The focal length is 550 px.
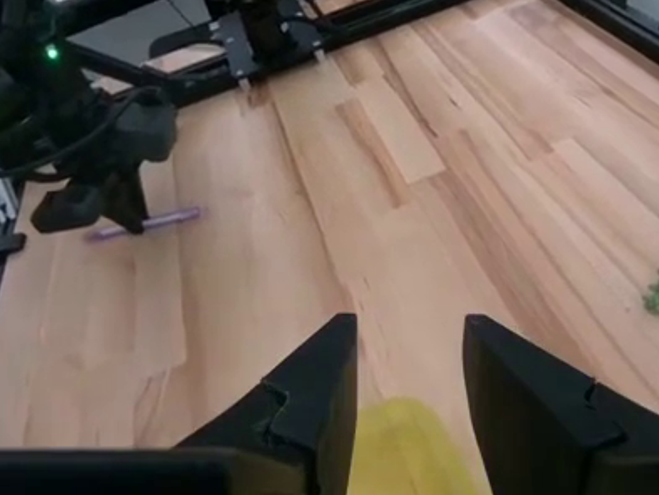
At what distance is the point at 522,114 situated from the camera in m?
0.545

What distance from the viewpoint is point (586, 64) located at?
57.4 cm

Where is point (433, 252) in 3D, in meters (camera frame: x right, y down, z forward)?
(0.089, 0.004, 0.457)

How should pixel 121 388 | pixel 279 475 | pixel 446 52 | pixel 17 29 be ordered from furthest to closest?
pixel 446 52
pixel 121 388
pixel 17 29
pixel 279 475

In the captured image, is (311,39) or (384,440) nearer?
(384,440)

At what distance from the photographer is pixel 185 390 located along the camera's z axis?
1.423 ft

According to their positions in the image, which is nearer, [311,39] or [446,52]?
[446,52]

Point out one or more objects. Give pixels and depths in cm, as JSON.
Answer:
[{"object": "pen", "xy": [176, 217], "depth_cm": 57.8}]

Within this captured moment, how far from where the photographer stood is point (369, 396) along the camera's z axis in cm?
38.4

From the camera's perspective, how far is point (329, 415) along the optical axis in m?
0.067

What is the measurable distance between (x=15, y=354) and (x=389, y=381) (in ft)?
1.148

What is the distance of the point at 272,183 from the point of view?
22.79 inches

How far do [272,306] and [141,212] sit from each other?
0.205 metres

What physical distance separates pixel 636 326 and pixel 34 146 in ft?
1.567

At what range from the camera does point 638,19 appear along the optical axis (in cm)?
57.7

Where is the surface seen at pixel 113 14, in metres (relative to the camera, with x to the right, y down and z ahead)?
(-0.396, -0.429, 1.018)

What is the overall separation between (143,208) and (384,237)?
0.265 metres

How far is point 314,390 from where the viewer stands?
7.2 centimetres
